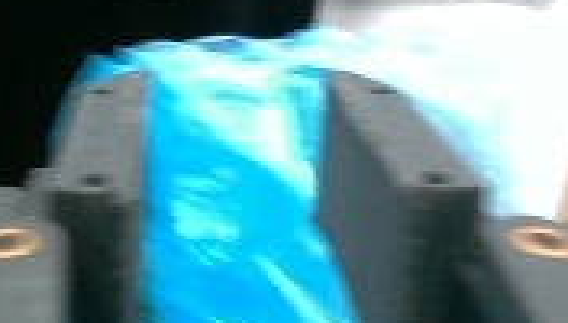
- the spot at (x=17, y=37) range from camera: 4.6ft
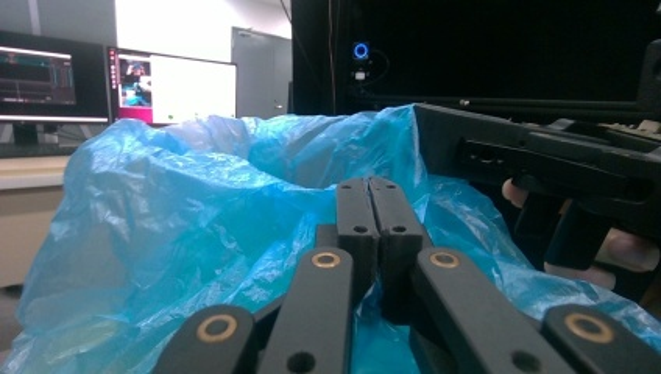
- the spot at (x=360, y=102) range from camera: 4.9ft
